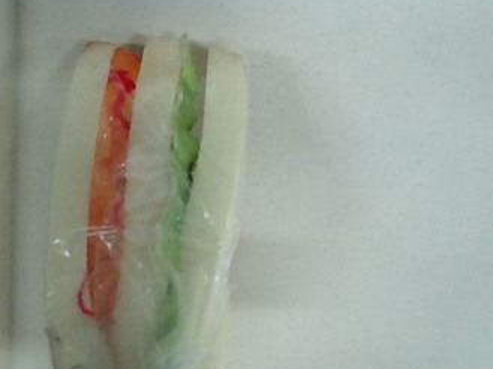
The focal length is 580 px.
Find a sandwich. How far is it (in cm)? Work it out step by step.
Position in the image: (144, 225)
Opposite edges: (47, 263), (226, 281)
Apparent size = sqrt((226 - 47)^2 + (281 - 263)^2) = 180 px
Real size ≈ 4.3 cm
Depth = focal length * real size / apparent size = 580 * 4.3 / 180 = 13.9 cm
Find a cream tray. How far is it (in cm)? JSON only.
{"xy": [456, 90], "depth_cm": 20.0}
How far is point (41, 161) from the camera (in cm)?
20.3
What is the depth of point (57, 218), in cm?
14.0
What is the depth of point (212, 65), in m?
0.176
